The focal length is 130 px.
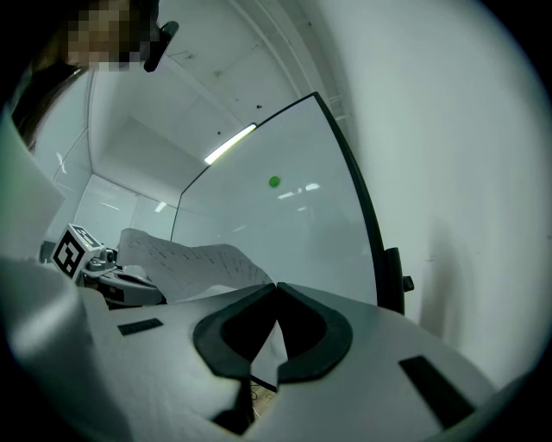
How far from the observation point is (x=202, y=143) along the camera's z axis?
2.536m

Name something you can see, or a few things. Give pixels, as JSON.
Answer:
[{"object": "printed sheet", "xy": [185, 259]}]

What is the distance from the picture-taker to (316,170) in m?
0.269

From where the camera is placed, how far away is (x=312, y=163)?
282 millimetres

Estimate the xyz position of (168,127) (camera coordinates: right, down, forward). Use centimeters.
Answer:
(-230.7, -196.2, 194.3)

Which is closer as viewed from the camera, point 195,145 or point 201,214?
point 201,214

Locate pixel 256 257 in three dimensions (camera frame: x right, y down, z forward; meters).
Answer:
(-0.046, 0.088, 0.291)

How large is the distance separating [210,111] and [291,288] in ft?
9.782

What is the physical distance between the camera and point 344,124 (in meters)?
1.580

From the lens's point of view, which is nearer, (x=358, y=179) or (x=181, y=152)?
(x=358, y=179)

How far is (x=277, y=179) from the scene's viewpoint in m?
0.333

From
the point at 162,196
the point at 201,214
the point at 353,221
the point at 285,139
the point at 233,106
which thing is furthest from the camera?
the point at 162,196

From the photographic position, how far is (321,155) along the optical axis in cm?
27.4

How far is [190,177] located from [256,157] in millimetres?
3361

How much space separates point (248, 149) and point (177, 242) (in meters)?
0.733

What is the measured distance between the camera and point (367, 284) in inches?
6.12

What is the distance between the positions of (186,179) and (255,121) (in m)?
2.160

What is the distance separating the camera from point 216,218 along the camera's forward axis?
0.466 m
